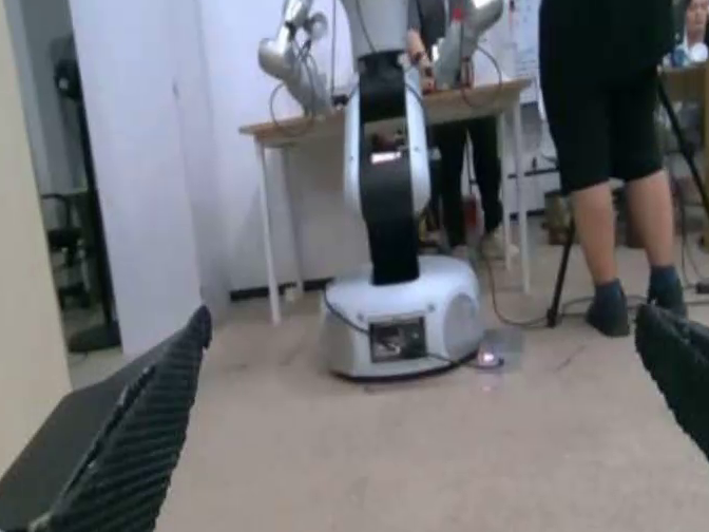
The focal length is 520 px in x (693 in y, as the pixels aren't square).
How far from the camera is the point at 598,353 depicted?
158.2cm

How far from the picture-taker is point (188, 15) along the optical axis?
105.82 inches

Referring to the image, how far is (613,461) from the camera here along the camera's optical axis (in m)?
1.053

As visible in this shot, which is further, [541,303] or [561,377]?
[541,303]

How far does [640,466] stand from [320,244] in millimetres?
2035

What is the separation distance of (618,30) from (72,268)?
3.328m

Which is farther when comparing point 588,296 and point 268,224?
point 268,224

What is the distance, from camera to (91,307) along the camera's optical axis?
11.398ft

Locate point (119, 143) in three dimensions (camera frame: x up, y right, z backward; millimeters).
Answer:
(381, -972, -2228)

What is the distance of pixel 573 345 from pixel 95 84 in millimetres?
1987

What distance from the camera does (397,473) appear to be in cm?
113.3

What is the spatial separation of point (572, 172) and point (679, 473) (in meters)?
0.949

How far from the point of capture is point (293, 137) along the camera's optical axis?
8.020 feet

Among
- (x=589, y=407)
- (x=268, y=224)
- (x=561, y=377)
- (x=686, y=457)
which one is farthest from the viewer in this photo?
(x=268, y=224)

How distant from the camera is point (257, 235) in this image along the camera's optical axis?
2913mm

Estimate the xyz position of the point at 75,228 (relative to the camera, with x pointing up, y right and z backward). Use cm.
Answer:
(17.3, -174.0, -333.8)

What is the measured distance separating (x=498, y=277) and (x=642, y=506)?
174.7 centimetres

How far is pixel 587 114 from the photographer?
5.572ft

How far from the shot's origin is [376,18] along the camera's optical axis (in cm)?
169.3

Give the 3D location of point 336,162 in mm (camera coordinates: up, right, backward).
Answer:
(412, -95, -2806)

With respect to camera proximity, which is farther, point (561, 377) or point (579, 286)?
point (579, 286)

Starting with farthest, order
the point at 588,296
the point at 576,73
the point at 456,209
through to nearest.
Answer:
1. the point at 456,209
2. the point at 588,296
3. the point at 576,73

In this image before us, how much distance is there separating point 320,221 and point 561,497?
80.12 inches
